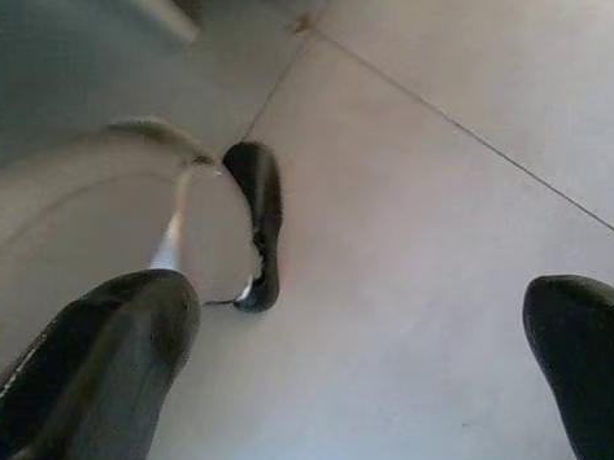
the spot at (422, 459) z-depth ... 24.1 inches.
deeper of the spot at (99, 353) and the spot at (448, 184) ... The spot at (448, 184).
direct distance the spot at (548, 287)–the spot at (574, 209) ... 21.7 inches.
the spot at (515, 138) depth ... 22.9 inches.
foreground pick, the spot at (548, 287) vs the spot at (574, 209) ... The spot at (548, 287).
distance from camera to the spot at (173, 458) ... 25.3 inches.
